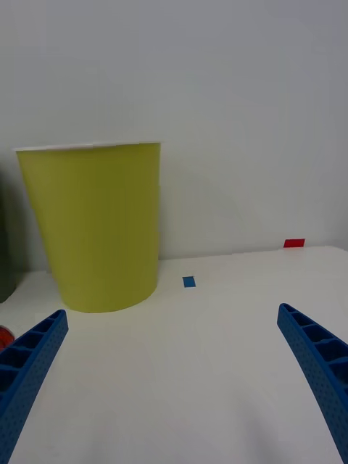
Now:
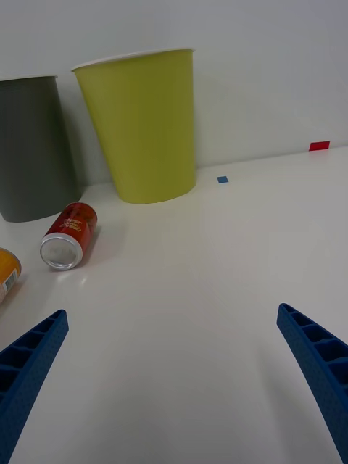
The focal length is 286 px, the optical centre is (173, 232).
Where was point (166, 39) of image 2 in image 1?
[134, 125]
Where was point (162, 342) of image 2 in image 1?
out of view
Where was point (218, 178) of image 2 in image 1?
[184, 279]
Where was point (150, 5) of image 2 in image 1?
[119, 90]
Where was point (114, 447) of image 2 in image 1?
out of view
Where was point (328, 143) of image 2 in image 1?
[302, 240]
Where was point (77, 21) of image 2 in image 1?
[35, 96]
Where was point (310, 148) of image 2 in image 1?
[285, 245]
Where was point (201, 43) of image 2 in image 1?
[173, 132]
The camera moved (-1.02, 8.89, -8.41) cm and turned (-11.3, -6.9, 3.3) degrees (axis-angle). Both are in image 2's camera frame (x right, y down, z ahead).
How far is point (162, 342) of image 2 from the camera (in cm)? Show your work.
In image 1: out of view, so can't triangulate
Estimated depth ~ 23.9 cm
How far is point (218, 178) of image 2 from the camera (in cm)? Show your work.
In image 1: (184, 279)
Lens distortion: small
Corrected for the turn = (184, 279) rotated by (11.3, 6.9, -3.3) degrees = (220, 221)
Shift in y = 221 - 178 = 43 px
Pixels from centre = 221 - 232 = -11 px
Depth = (focal length * move down - pixels from centre * move ahead) / shift = (286 * 8.89 - (-11) * (-8.41)) / 43 = (2542.54 - 92.51) / 43 = 2450.03 / 43 = 57.0 cm
